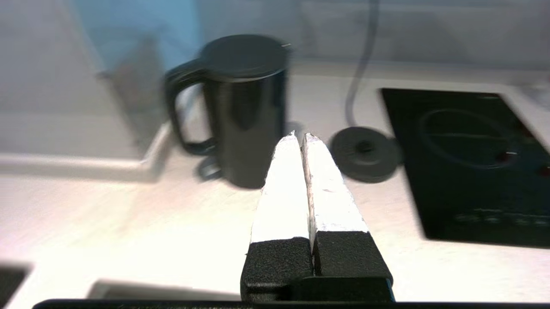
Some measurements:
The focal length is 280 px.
- camera-to-pixel x=408, y=78 distance (mm): 737
- range to pixel x=212, y=228 (mm): 449
- camera range to pixel x=496, y=26 (mm): 665
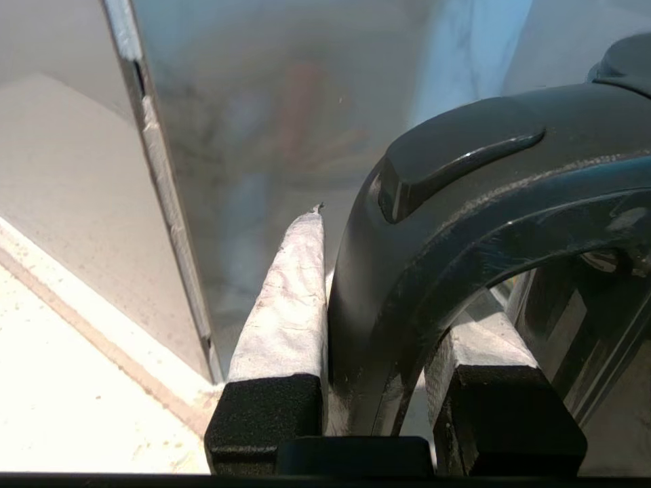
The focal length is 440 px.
- camera-to-pixel x=94, y=297 distance (mm): 267
- range to pixel x=94, y=233 (mm): 202
- camera range to pixel x=116, y=435 (mm): 251
